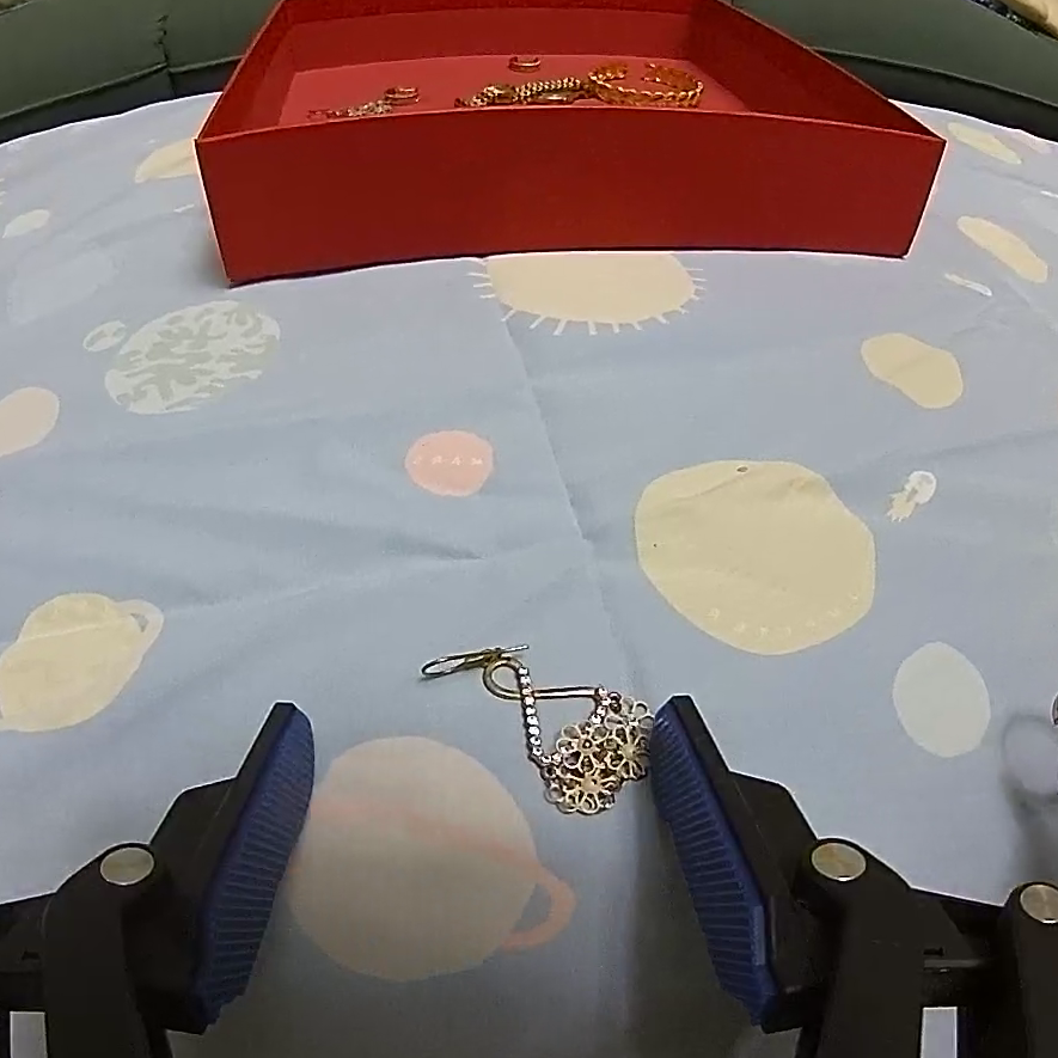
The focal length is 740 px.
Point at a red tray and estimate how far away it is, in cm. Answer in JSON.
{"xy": [792, 157], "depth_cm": 19.3}
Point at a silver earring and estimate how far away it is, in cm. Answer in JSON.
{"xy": [599, 750], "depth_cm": 12.2}
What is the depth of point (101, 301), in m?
0.210
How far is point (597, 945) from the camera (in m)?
0.101
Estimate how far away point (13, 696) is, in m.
0.125
